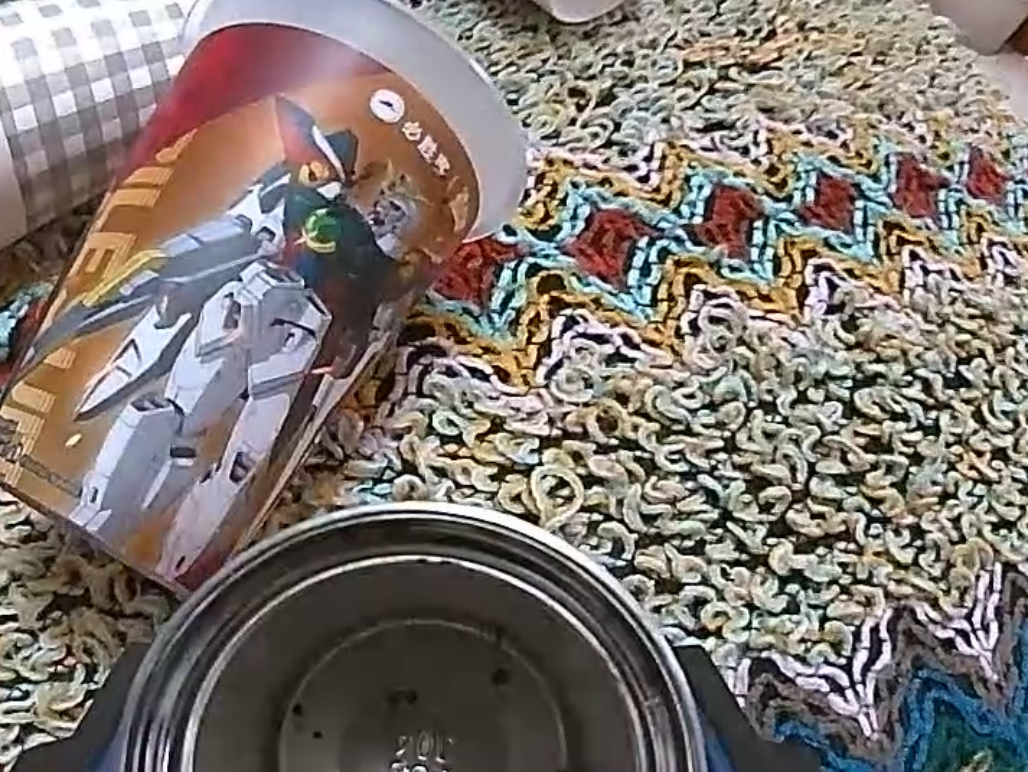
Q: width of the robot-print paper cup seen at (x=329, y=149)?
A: It measures about 61mm.
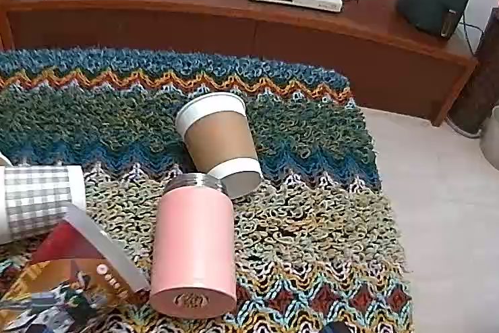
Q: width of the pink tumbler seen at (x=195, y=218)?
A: It measures about 59mm.
